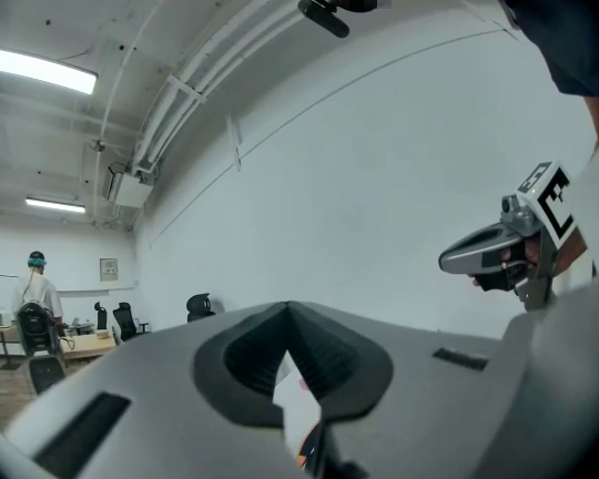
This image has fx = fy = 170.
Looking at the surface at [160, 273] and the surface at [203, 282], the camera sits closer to the surface at [203, 282].
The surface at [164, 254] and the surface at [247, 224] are 1.7 m apart.
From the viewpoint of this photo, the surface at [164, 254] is 1.9 m away.
